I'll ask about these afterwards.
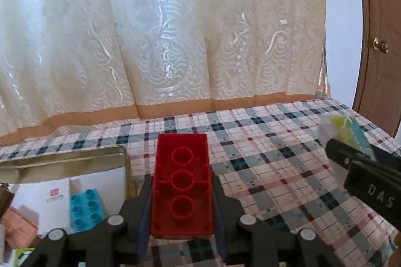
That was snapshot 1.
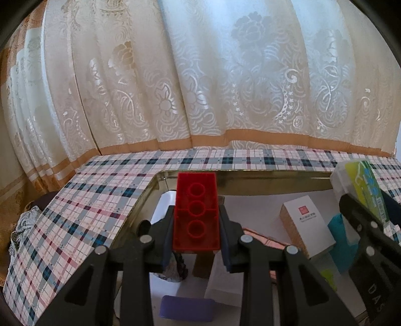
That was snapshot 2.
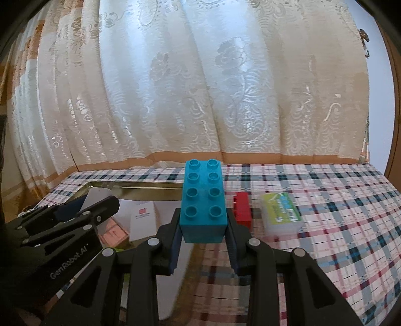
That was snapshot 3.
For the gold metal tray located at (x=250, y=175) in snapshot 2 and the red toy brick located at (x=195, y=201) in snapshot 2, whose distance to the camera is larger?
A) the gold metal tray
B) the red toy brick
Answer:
A
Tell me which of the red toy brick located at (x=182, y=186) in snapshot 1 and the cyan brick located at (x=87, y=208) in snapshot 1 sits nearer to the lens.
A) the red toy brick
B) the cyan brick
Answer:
A
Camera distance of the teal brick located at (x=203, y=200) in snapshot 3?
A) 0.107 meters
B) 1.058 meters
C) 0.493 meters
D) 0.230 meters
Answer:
A
